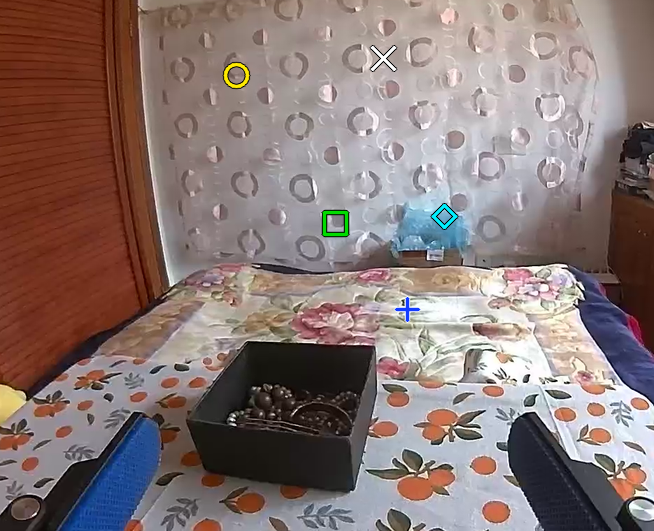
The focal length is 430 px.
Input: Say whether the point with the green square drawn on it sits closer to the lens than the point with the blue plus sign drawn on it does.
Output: No.
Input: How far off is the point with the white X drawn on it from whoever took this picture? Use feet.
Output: 6.3
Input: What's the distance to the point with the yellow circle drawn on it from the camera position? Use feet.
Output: 6.8
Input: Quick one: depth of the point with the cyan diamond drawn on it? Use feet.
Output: 6.8
